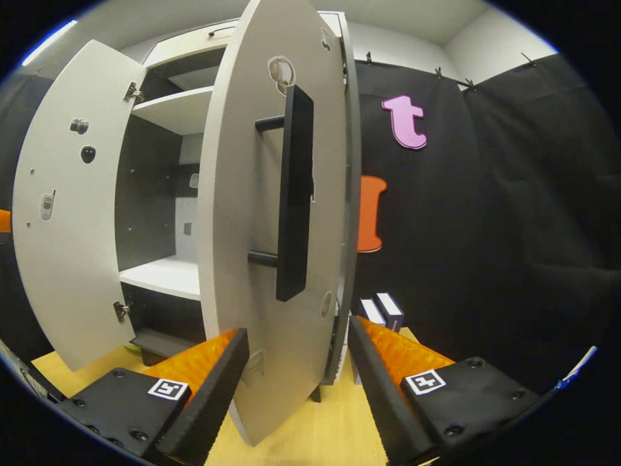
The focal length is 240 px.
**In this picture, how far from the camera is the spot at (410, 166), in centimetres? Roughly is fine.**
77 centimetres

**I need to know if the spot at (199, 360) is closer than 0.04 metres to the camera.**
no

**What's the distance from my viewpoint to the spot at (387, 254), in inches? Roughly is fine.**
31 inches

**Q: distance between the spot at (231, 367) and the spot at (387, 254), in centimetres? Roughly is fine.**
77 centimetres

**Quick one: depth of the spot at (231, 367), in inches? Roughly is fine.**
4 inches

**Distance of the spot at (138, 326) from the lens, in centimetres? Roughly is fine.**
43 centimetres

